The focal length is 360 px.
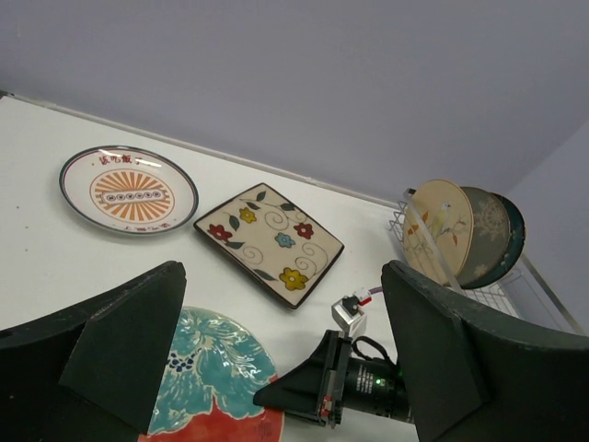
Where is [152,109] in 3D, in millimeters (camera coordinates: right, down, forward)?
(-281, -227, 693)

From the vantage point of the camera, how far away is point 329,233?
700 millimetres

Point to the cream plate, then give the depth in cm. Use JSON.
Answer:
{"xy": [439, 226], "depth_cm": 68.2}

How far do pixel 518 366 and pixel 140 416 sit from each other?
0.346 feet

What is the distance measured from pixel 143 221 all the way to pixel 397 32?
0.554 m

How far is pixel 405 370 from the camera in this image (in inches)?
4.81

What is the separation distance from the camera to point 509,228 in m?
0.636

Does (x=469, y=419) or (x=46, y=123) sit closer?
(x=469, y=419)

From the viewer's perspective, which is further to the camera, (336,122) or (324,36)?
(336,122)

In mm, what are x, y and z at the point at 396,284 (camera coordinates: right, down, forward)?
(36, 21, 132)

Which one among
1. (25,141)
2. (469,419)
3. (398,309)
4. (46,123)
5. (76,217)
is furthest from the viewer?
(46,123)

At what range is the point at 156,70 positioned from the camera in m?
0.644

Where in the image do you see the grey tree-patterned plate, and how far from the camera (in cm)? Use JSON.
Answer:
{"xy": [483, 235], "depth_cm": 63.0}

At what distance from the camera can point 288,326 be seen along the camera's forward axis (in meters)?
0.530

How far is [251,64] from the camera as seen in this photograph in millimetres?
661

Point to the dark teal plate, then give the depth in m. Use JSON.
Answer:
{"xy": [511, 242], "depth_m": 0.631}

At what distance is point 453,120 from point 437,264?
35.4 cm

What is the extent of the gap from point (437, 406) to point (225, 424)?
36.4cm

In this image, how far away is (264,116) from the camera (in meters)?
0.739

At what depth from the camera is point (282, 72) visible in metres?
0.679
